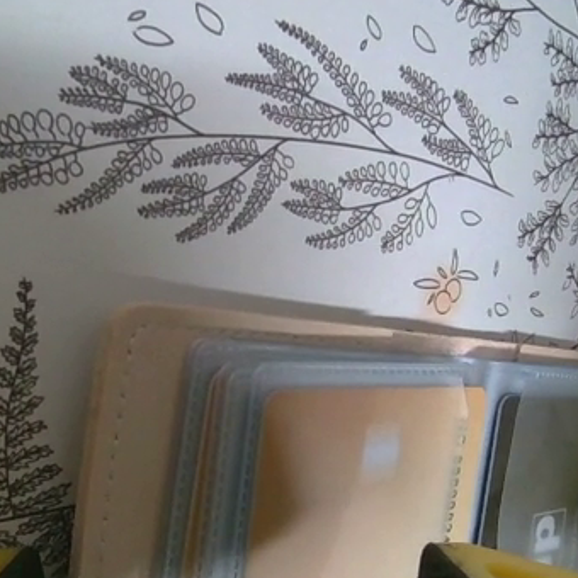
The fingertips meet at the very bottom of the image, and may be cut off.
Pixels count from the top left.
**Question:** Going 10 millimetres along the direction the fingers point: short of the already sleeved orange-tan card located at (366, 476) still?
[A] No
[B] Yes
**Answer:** [B] Yes

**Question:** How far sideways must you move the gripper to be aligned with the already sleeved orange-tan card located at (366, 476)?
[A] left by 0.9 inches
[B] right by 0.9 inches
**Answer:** [B] right by 0.9 inches

